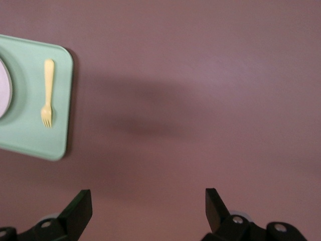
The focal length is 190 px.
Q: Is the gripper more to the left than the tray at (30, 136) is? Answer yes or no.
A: No
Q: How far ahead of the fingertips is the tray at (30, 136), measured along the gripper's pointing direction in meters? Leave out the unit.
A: 0.315
